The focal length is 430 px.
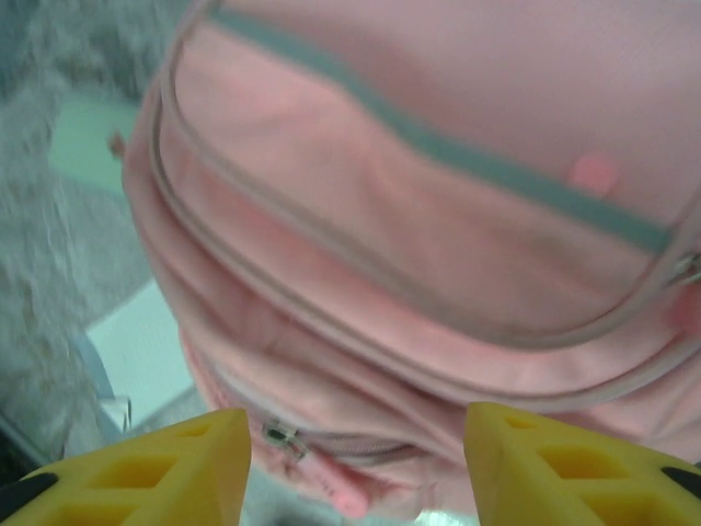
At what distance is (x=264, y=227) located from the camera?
0.175m

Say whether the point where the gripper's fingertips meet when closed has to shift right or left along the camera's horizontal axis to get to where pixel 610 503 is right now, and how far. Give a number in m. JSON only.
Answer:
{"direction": "right", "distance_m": 0.035}

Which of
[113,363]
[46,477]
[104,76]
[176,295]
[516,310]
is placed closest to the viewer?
[46,477]

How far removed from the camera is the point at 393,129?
0.160 meters

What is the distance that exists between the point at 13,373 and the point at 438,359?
45.0 centimetres

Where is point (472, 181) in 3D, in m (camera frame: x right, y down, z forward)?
(0.042, -0.029, 0.148)

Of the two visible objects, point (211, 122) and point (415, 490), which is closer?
point (415, 490)

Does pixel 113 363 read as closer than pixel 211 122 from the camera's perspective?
No

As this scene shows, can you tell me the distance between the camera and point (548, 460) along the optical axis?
2.77 inches

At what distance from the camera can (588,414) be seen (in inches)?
6.17

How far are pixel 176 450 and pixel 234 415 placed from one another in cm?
1.5

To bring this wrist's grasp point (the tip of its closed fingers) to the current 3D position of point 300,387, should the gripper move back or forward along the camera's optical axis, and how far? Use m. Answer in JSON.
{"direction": "forward", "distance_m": 0.063}

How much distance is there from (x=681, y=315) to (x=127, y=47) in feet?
1.568

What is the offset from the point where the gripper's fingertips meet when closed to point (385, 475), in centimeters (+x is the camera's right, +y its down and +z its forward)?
(1.1, 4.2, 6.2)

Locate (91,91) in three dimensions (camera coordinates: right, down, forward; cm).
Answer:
(-25.9, -17.1, 42.1)

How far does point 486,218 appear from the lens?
145 millimetres

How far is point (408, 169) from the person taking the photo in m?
0.155

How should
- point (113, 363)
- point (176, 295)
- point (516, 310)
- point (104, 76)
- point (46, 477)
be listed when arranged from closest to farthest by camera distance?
point (46, 477) < point (516, 310) < point (176, 295) < point (113, 363) < point (104, 76)

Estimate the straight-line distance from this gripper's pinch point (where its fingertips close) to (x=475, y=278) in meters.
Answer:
0.069

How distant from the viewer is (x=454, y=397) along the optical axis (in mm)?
160

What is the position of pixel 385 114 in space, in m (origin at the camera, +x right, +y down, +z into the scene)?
(0.013, -0.057, 0.163)

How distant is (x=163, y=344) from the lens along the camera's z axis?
344 mm

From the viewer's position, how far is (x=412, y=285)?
0.146m

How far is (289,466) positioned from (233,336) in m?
0.055

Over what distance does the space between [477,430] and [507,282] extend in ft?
0.216

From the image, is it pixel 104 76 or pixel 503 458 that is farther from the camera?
pixel 104 76
